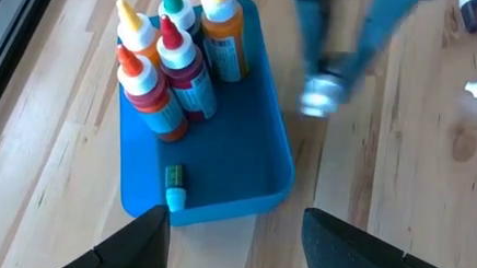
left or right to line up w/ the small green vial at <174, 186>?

Left.

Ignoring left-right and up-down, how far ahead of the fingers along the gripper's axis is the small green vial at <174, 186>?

0.185m.

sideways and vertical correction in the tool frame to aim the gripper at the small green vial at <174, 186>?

Left 0.042m, down 0.068m.

